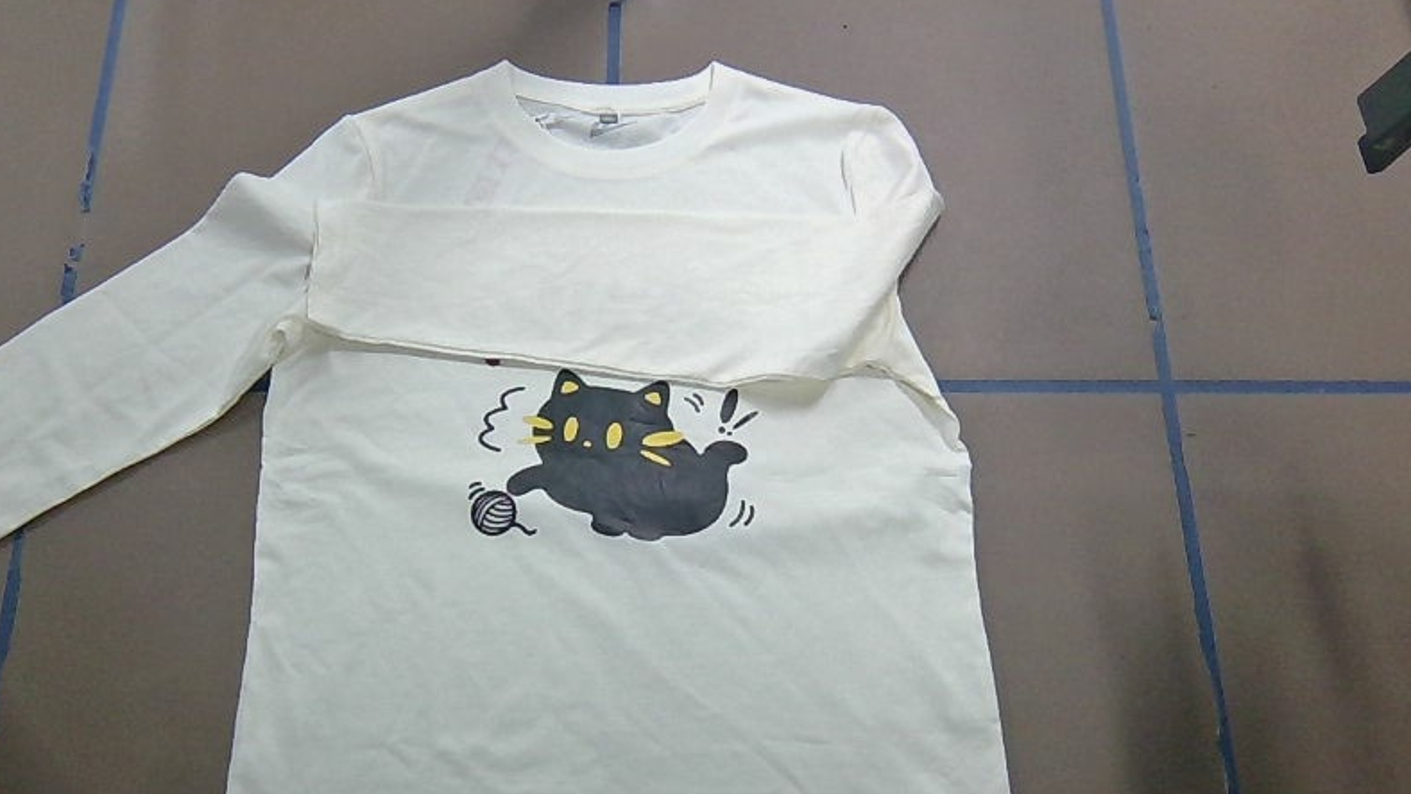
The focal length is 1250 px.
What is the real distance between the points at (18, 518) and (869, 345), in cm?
60.2
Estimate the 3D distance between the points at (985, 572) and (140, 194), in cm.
68.0
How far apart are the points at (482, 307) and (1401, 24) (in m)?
0.787
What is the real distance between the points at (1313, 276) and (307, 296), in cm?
74.5
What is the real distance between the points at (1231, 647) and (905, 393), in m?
0.276
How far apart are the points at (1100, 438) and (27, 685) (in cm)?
74.9
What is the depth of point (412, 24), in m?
1.020
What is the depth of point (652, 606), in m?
0.837
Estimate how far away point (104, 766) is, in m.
0.796
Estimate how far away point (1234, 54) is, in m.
1.013
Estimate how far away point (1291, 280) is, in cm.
93.5
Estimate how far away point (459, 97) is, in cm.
98.1
